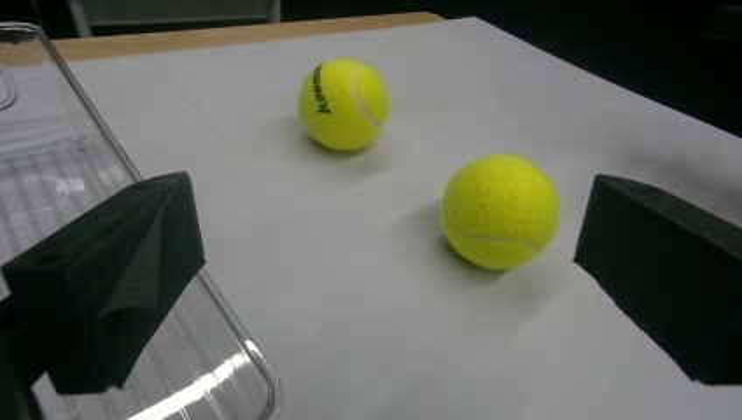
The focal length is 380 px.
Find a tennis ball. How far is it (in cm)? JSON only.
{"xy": [501, 200], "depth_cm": 19.9}
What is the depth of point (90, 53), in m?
0.365
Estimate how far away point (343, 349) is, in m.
0.183
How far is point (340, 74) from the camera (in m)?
0.263
